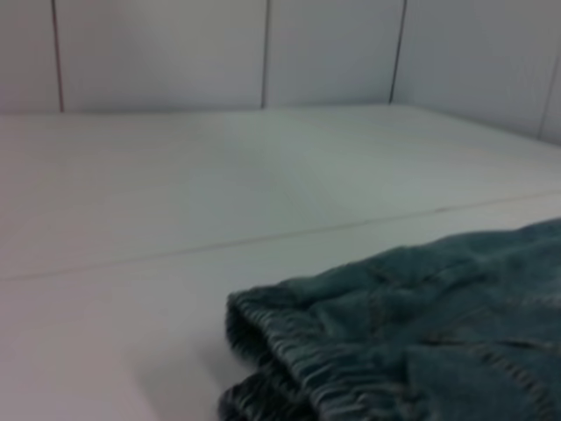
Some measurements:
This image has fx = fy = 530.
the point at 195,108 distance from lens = 107 centimeters
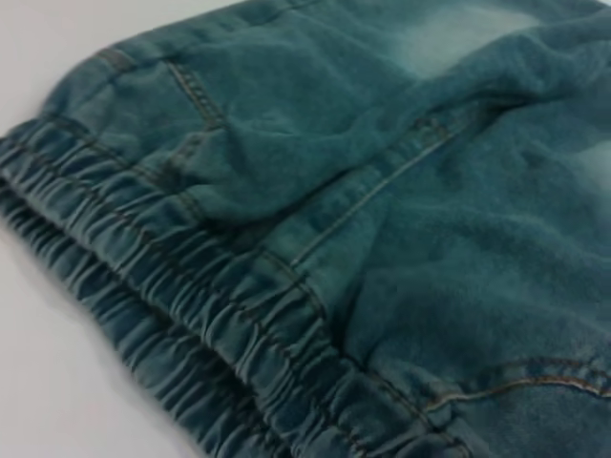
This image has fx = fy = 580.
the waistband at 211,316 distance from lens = 23 centimeters
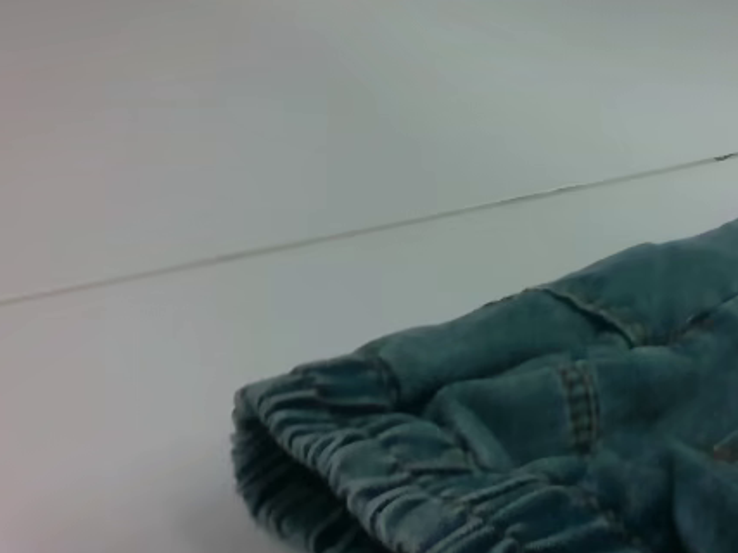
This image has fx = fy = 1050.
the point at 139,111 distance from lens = 59 centimeters
